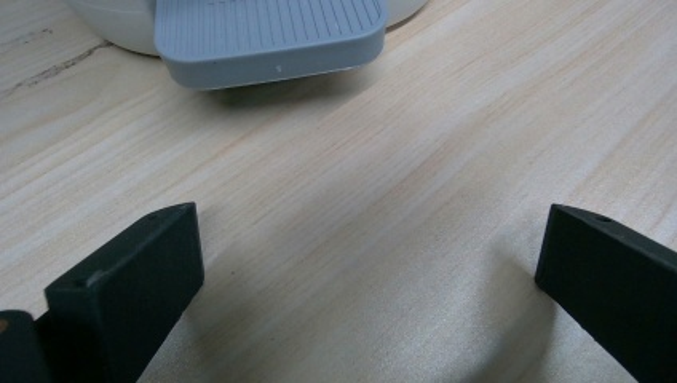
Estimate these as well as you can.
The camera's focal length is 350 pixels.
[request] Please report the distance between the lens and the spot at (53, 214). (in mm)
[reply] About 105 mm.
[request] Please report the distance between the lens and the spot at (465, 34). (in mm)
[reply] About 143 mm.
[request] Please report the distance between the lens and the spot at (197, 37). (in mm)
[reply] About 97 mm.
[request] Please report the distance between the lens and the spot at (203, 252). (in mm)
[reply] About 100 mm.
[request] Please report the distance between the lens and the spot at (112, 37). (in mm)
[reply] About 126 mm.
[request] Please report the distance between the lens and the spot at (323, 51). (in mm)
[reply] About 98 mm.
